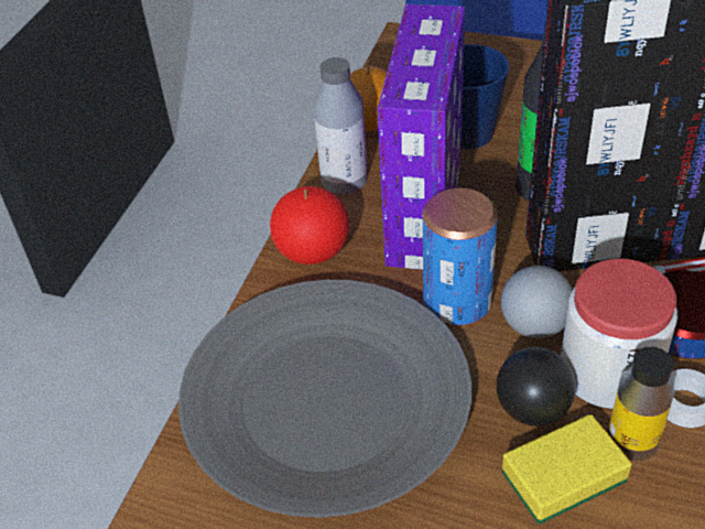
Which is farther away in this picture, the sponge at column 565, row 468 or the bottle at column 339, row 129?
The bottle
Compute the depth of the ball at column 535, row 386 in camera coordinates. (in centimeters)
Approx. 80.3 cm
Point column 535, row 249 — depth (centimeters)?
Approx. 96.7 cm
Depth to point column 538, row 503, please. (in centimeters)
Approx. 76.6 cm
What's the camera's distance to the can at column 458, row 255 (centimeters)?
Approx. 86.0 cm
